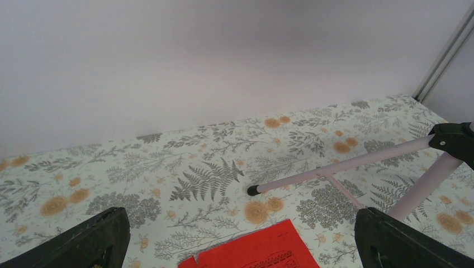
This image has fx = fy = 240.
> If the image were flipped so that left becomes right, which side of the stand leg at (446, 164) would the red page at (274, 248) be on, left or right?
right
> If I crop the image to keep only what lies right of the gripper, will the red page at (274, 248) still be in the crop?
yes
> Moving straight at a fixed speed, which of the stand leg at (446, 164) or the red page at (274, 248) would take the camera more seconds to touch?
the red page
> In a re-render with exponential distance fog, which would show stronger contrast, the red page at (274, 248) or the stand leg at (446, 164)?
the stand leg
